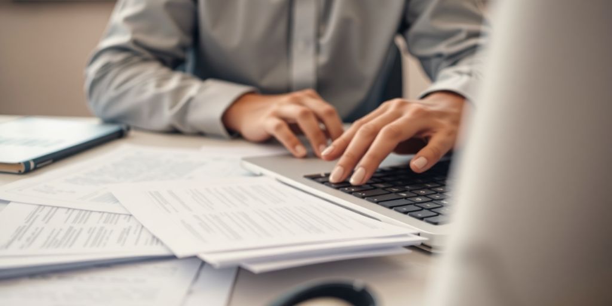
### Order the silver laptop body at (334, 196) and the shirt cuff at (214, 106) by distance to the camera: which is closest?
the silver laptop body

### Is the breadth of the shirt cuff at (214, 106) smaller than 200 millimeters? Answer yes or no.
yes

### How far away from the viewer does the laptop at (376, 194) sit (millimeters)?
595 millimeters

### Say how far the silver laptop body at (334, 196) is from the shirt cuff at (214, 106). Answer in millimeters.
402 millimeters

